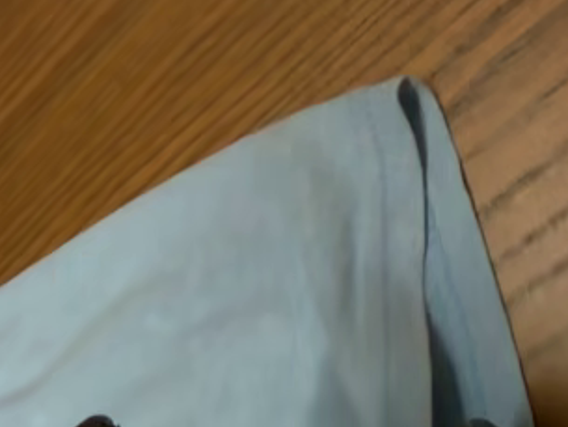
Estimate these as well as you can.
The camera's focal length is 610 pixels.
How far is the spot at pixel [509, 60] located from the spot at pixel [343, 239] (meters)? That's roughly 0.055m.
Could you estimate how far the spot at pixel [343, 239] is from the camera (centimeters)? 14.9cm.
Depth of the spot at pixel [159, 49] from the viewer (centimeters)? Maybe 18.5cm.
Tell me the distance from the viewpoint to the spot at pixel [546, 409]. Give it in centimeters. The depth is 12.2cm.
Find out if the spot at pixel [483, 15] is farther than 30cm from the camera Nope
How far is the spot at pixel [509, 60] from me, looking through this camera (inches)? It's roughly 5.2in from the lens.
